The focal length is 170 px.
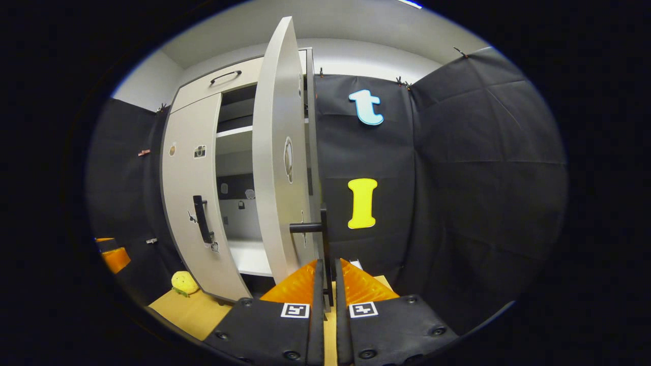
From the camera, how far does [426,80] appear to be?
1.975 feet

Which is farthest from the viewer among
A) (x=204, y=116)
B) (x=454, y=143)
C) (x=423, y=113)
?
(x=423, y=113)

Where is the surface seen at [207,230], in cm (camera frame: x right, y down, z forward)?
(-27.0, 11.2, 28.4)

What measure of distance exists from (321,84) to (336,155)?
0.494 metres

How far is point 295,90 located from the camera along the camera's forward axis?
0.206 metres

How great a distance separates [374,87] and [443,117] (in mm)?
465

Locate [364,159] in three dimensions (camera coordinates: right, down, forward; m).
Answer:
(0.195, -0.160, 0.803)

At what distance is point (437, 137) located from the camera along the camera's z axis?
2.084 feet

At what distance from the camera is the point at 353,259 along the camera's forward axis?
33.02 inches

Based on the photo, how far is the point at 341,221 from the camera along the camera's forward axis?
818mm

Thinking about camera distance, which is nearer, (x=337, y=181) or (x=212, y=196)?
(x=212, y=196)

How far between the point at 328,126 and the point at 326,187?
351 mm

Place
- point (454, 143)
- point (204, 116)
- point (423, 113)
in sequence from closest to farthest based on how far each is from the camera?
point (204, 116) < point (454, 143) < point (423, 113)

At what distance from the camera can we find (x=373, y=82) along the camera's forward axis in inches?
30.97

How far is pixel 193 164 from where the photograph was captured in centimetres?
29.7

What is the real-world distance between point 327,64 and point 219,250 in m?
1.201

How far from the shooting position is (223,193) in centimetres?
59.2

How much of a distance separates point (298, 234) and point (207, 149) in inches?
12.69

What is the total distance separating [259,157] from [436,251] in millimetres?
905

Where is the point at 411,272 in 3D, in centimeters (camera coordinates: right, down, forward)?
(52.7, 60.2, 78.5)

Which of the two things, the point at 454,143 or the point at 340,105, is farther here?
the point at 340,105

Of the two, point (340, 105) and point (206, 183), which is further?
point (340, 105)

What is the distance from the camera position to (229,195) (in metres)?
0.596
